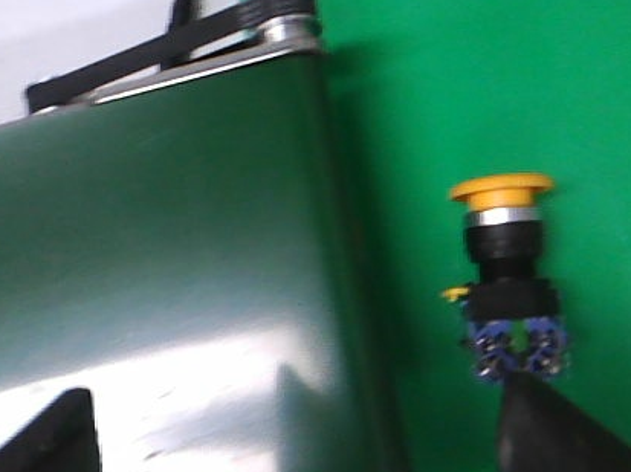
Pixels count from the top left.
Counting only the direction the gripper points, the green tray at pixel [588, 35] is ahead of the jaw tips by 23 cm.
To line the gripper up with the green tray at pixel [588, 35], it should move 12 cm right and 4 cm up.
